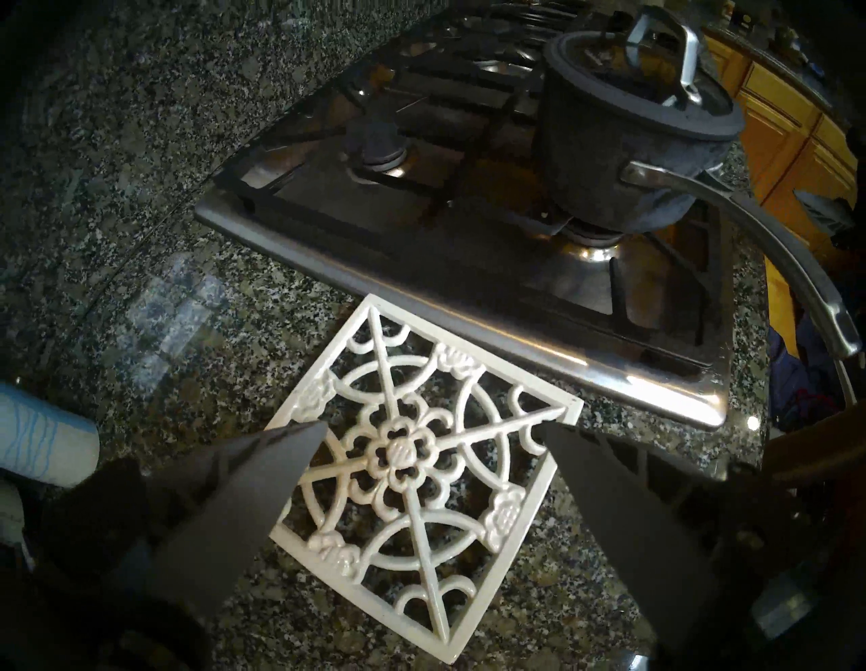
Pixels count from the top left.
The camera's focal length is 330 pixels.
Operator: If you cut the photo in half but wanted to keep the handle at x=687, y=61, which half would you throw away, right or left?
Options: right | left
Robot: left
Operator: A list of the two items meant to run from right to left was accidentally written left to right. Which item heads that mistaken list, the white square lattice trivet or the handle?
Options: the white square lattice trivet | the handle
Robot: the white square lattice trivet
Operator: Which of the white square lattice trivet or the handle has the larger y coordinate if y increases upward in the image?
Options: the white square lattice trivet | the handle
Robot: the handle
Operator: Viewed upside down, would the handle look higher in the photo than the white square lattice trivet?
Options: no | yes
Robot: no
